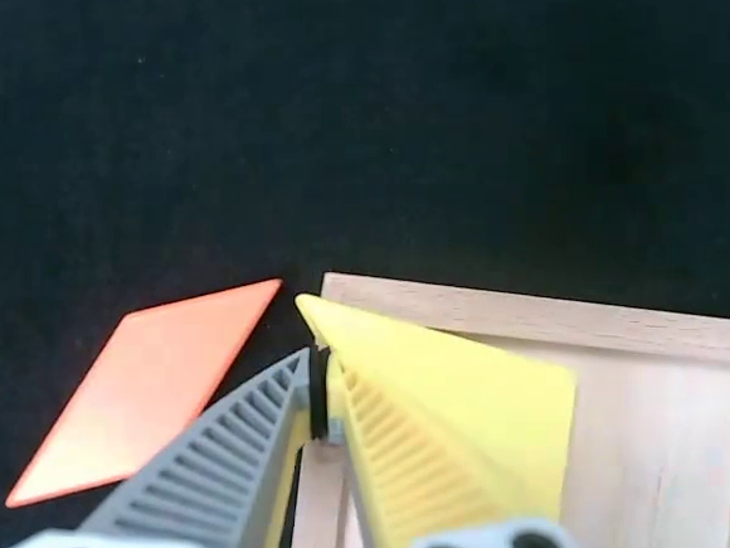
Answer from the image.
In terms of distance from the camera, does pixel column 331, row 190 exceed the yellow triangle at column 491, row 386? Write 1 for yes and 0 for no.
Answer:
1
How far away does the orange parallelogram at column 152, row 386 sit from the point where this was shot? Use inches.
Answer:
5.0 inches
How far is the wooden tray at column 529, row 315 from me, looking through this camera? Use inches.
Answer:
5.4 inches
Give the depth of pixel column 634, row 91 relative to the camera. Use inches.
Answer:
5.8 inches
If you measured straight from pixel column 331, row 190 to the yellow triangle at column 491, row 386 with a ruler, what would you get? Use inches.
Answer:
2.3 inches
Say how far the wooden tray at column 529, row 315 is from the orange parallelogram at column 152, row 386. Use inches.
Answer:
3.5 inches
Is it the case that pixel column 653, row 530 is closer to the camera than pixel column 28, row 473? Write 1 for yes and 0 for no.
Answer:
0
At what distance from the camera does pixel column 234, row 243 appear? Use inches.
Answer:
5.4 inches
